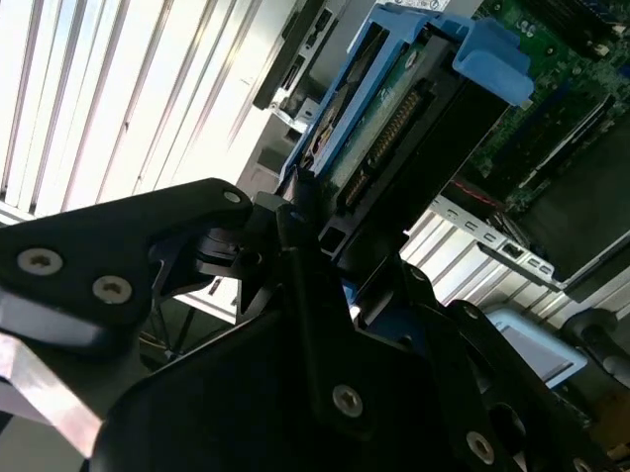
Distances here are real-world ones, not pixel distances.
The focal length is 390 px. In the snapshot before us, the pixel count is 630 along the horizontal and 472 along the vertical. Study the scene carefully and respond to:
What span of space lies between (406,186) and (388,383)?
61 mm

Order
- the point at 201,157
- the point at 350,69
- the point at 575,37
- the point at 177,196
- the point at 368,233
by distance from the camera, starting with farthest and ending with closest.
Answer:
the point at 201,157
the point at 575,37
the point at 350,69
the point at 368,233
the point at 177,196

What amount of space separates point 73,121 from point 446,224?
50.1 cm

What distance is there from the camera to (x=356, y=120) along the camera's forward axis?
14.5cm

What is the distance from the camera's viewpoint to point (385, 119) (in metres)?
0.119

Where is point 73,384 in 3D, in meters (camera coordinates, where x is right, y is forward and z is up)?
(-0.037, 0.060, -0.023)

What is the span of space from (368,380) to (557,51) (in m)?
0.467

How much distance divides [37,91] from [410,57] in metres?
0.512

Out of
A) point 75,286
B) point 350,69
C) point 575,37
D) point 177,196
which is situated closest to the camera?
point 75,286

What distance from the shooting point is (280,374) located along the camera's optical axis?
71 mm

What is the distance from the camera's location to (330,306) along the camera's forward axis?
0.277 feet

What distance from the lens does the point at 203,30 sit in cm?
42.2

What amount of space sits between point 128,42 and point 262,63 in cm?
15.0

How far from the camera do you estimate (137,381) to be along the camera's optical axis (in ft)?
0.213

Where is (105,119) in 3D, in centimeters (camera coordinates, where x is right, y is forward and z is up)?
(-25.8, 47.8, 14.4)

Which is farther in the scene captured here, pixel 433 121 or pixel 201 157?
pixel 201 157

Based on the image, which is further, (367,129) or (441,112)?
(367,129)

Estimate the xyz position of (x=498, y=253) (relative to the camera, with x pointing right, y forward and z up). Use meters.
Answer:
(0.181, 0.388, -0.018)

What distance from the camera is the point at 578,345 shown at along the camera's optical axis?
641mm

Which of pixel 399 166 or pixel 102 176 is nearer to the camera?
pixel 399 166

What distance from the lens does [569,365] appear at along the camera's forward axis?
651mm

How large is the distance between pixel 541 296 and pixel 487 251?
0.290m

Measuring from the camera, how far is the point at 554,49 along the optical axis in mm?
405
